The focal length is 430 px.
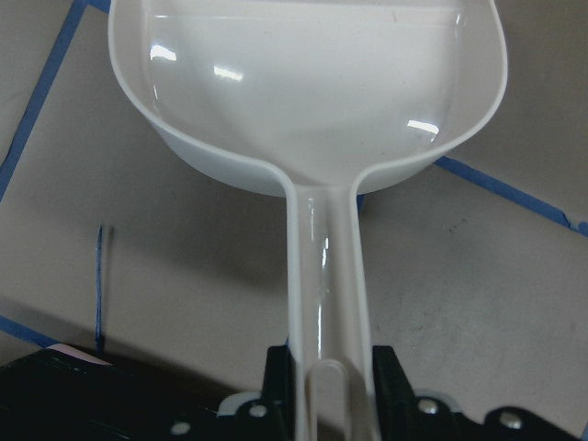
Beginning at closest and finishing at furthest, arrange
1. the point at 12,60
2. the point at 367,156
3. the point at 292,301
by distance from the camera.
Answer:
the point at 292,301, the point at 367,156, the point at 12,60

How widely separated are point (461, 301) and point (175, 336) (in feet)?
0.700

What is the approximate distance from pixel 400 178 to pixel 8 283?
0.935ft

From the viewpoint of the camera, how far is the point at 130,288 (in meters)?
0.310

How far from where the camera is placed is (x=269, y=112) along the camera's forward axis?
0.228 m

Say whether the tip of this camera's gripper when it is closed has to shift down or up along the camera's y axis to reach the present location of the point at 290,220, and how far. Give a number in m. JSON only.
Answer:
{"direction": "up", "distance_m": 0.058}

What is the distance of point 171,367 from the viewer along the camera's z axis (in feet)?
1.026

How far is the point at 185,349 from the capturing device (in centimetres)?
31.3

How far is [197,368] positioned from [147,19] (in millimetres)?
233

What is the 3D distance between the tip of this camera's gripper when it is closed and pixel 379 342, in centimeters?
16.8

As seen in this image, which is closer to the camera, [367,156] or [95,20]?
[367,156]

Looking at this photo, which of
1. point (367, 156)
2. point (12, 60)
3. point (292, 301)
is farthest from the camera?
point (12, 60)

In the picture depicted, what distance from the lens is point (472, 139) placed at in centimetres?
31.5

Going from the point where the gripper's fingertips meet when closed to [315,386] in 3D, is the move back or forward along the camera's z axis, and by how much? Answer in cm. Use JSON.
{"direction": "back", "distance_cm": 2.1}

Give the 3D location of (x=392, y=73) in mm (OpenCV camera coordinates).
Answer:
(53, -81, 234)

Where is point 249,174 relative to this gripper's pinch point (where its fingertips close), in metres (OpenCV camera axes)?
(-0.032, -0.078, 0.018)

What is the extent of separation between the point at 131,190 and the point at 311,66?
161 mm

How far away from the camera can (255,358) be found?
12.39 inches

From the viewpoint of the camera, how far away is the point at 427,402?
0.371 feet

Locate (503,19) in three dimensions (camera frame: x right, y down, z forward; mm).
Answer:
(152, -149, 313)

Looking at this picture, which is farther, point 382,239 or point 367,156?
point 382,239

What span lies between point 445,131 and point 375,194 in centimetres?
9.4

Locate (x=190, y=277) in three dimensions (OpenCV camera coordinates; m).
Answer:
(-0.077, 0.040, 0.312)

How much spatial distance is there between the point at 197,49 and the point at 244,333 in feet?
0.642

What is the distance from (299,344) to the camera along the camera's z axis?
5.58 inches

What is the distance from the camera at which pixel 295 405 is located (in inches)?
5.18

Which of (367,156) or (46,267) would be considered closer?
(367,156)
